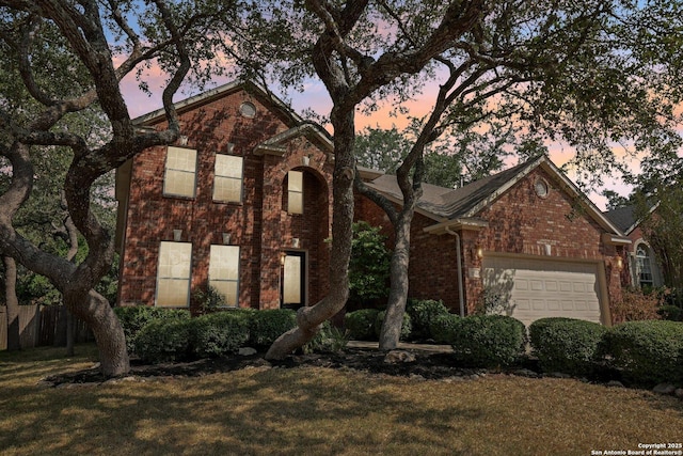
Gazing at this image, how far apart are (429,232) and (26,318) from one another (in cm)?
1562

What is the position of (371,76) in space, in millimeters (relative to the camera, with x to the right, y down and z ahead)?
(418, -2081, 5805)

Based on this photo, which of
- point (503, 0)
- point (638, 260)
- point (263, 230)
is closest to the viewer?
point (503, 0)

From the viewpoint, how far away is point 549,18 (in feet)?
31.4

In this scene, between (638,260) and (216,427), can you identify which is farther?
(638,260)

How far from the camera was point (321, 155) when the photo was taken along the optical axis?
16109 millimetres

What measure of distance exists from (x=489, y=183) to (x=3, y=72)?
16389 mm

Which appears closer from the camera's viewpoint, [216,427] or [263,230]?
[216,427]

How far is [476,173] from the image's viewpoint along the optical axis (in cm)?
3378

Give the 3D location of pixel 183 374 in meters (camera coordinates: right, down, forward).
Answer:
(-3.03, 2.79, 8.08)

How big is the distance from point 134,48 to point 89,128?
479 inches

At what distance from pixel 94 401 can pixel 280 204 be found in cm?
960

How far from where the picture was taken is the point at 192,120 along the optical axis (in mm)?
14742

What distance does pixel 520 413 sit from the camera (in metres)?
5.57

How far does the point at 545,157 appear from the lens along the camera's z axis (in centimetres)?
1504

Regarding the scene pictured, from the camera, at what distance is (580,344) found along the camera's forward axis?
761 cm

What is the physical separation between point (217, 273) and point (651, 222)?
680 inches

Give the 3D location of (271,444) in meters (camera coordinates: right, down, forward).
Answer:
(-0.77, 2.38, 4.64)

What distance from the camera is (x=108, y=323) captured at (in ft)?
25.0

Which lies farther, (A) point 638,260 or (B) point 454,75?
(A) point 638,260

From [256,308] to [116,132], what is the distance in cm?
894

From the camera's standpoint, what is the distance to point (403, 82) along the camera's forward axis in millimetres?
13492

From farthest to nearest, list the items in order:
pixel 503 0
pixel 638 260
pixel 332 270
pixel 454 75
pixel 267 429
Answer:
1. pixel 638 260
2. pixel 454 75
3. pixel 503 0
4. pixel 332 270
5. pixel 267 429
